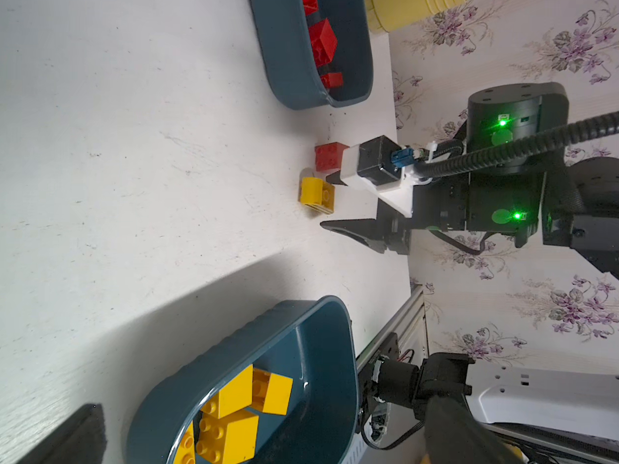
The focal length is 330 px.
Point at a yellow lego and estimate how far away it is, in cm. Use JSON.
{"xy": [227, 436], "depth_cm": 26.5}
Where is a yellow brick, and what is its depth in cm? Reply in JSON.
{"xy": [270, 385], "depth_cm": 30.9}
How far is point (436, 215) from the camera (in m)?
0.331
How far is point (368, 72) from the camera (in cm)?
42.7
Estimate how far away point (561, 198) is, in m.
0.268
